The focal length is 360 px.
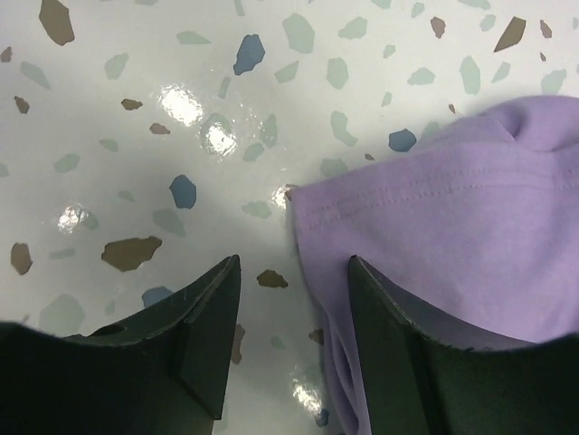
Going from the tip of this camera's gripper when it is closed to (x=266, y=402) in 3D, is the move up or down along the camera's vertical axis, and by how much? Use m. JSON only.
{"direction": "down", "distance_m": 0.072}

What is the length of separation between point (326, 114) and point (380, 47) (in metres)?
0.05

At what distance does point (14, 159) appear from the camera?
0.15 meters

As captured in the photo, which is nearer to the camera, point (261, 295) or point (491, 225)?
point (491, 225)

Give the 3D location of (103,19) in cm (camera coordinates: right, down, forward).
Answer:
(-8.7, -9.2, 15.9)

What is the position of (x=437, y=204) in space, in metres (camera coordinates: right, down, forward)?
(0.056, -0.007, 0.142)

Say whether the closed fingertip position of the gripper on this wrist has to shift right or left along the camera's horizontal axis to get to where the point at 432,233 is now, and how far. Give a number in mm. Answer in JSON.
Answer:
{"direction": "right", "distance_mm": 55}

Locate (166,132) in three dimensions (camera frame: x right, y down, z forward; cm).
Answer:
(-6.0, -4.2, 16.5)

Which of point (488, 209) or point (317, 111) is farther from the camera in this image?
point (317, 111)

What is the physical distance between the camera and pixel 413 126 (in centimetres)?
18.8

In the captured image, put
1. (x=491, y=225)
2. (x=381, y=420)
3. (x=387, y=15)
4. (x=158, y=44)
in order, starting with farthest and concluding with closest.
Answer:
1. (x=387, y=15)
2. (x=158, y=44)
3. (x=491, y=225)
4. (x=381, y=420)

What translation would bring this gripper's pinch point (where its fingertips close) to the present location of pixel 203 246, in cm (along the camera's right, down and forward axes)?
(-4.3, -0.7, 2.0)

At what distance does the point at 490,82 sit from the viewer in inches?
7.72

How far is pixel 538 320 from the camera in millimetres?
143

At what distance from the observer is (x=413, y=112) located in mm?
188

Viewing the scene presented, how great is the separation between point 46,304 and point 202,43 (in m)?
0.14

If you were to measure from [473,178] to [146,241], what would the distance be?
145mm

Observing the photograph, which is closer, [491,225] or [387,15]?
[491,225]

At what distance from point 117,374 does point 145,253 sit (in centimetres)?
12.3

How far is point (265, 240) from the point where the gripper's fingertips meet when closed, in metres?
0.03

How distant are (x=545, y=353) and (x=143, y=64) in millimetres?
180

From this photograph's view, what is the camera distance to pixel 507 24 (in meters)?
0.20

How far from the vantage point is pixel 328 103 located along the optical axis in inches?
7.05

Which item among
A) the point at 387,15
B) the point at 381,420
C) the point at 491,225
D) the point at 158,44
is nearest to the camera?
the point at 381,420

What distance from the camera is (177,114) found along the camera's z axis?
16.6 cm

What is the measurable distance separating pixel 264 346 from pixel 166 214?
80 millimetres

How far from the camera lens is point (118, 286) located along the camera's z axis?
0.16 meters
